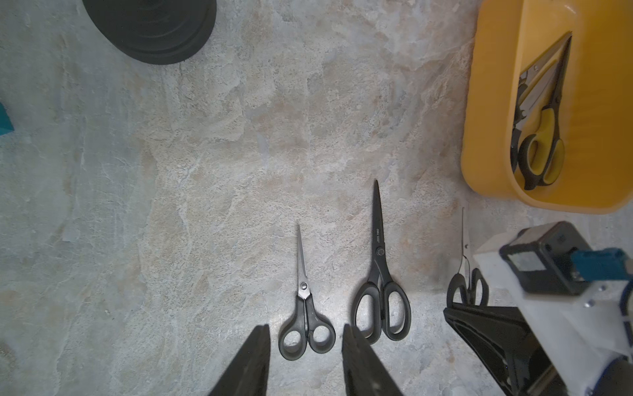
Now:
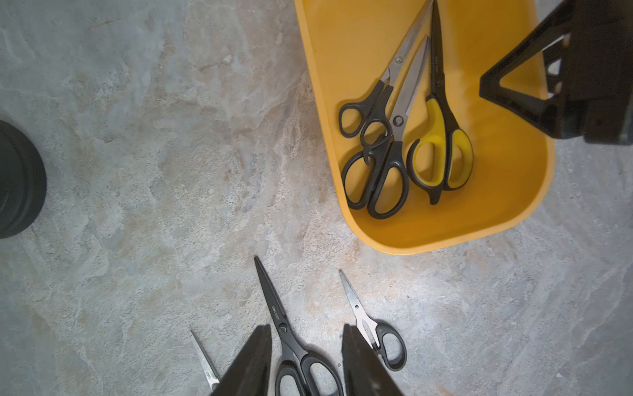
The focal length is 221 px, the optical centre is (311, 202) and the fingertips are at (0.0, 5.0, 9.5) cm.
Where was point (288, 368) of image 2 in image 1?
[372, 287]
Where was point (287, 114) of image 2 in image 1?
[441, 71]
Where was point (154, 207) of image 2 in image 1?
[304, 98]
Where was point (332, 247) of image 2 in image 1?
[437, 198]
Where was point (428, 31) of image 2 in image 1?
[558, 59]
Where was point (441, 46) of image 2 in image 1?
[565, 73]
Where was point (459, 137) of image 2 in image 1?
[559, 145]
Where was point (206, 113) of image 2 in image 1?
[378, 38]
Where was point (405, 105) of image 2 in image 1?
[530, 104]
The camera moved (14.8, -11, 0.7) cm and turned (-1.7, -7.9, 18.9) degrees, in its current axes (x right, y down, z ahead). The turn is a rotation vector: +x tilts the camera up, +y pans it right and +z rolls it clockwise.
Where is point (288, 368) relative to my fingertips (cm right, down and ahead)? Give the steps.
In image 1: (372, 287)
Lens distortion: small
Corrected for the turn = (372, 287) rotated by (1.7, 7.9, -18.9) degrees = (430, 254)
Parallax in x = 430 - 288 = 142 px
Pixels from centre = 430 - 311 = 119 px
Depth = (focal length * move right - pixels from centre * move ahead) / parallax = (221 * 14.8 - 119 * 0.7) / 142 = (3270.8 - 83.3) / 142 = 3187.5 / 142 = 22.4 cm
Right of the camera ~ -2.3 cm
Down from the camera ~ 15.6 cm
Offset = (right, down, depth) - fingertips = (-2.3, 15.6, 22.4) - (0.0, 5.0, 9.5) = (-2.3, 10.6, 12.9) cm
Would the fingertips close on that exact spot? no
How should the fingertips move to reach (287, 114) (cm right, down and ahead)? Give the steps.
In image 1: (441, 71)
Lens distortion: small
Corrected for the turn = (441, 71) rotated by (1.7, 7.9, -18.9) degrees = (430, 6)
Parallax in x = 430 - 287 = 143 px
Pixels from centre = 430 - 311 = 119 px
Depth = (focal length * move right - pixels from centre * move ahead) / parallax = (221 * 14.8 - 119 * 0.7) / 143 = (3270.8 - 83.3) / 143 = 3187.5 / 143 = 22.3 cm
Right of the camera ~ -2.3 cm
Down from the camera ~ -8.3 cm
Offset = (right, down, depth) - fingertips = (-2.3, -8.3, 22.3) - (0.0, 5.0, 9.5) = (-2.3, -13.3, 12.8) cm
Would the fingertips close on that exact spot? no
